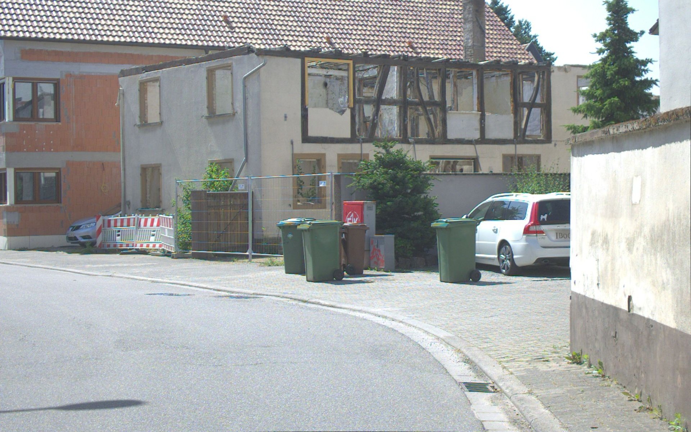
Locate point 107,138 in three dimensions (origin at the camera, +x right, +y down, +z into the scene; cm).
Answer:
(-808, -248, 4227)

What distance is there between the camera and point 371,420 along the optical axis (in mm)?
8568

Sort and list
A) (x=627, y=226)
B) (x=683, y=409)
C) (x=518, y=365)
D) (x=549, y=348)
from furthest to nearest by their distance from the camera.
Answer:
(x=549, y=348) → (x=518, y=365) → (x=627, y=226) → (x=683, y=409)

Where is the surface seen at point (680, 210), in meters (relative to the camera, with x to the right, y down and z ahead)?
(2.13, 0.00, 7.79)

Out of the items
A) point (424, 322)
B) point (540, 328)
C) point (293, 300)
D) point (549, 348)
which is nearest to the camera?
point (549, 348)

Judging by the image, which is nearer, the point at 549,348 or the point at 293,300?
the point at 549,348

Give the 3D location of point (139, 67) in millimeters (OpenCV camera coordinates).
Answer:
(-7069, -4963, 42774)

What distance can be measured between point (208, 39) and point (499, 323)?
30.8 m

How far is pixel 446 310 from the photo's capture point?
54.1ft

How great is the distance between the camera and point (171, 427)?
807 centimetres

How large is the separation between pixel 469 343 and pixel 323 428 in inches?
192

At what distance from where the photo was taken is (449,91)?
35.3 metres

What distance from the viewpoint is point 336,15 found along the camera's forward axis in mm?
48210

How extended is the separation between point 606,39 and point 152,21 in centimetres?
2016

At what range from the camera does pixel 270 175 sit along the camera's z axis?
31908mm

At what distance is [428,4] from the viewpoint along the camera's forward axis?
51.7 meters

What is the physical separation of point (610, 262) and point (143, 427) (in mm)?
3925

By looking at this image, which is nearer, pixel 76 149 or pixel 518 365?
pixel 518 365

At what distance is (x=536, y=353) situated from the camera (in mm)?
11818

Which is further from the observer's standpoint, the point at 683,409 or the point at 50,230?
the point at 50,230

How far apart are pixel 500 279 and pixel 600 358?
37.2 feet

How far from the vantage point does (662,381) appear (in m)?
8.18

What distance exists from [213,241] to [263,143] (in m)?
2.97
